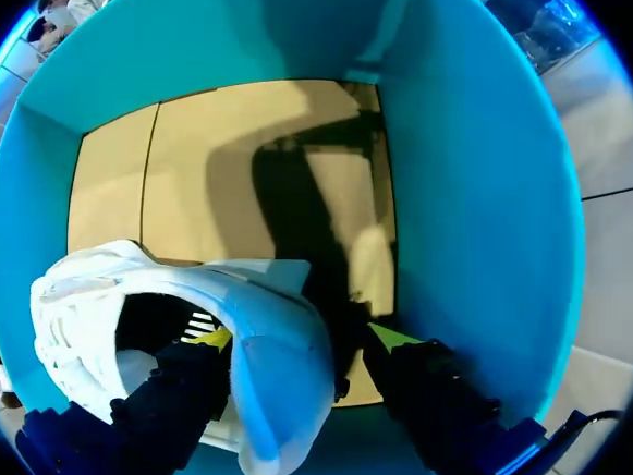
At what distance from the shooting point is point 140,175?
160 millimetres

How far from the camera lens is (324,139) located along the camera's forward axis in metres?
0.169

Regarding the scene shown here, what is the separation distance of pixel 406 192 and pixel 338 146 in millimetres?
64

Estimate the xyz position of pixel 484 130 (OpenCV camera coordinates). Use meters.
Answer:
(0.064, -0.040, 0.063)

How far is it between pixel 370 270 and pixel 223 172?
134mm

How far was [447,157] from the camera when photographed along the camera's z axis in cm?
9.3

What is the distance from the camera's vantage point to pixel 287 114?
0.169m

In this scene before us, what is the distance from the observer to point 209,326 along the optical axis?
12.1cm

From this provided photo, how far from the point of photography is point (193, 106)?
0.167 m

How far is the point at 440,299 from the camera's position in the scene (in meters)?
0.104

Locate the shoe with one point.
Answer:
(92, 300)

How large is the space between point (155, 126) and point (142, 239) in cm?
11.0

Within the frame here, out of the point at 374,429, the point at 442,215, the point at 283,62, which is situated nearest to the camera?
the point at 442,215

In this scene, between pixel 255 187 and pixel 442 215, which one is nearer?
pixel 442 215

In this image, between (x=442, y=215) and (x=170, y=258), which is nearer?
(x=442, y=215)

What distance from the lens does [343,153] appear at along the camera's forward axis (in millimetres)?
168

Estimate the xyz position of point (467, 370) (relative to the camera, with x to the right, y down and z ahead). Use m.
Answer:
(0.067, 0.057, 0.071)

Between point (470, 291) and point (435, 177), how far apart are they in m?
0.061
